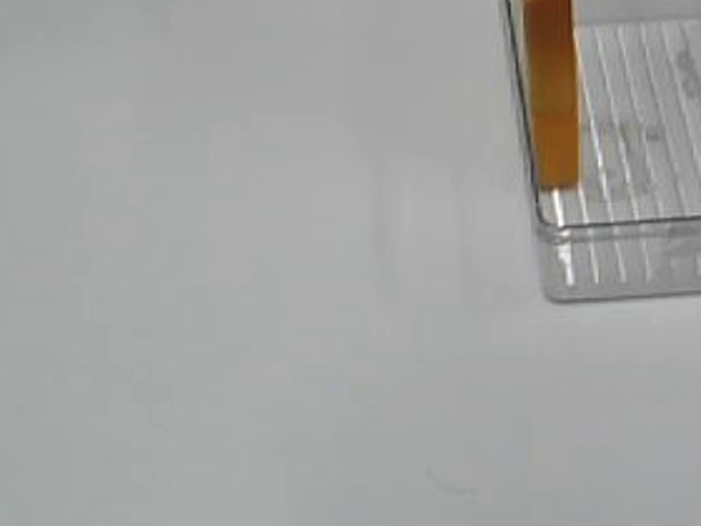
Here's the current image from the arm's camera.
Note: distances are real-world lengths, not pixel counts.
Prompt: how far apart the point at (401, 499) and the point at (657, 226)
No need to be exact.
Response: about 14 cm

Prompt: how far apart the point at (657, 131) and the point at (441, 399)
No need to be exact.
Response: about 18 cm

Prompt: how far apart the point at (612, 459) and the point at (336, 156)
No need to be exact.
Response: about 20 cm

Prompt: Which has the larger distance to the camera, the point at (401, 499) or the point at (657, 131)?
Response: the point at (657, 131)

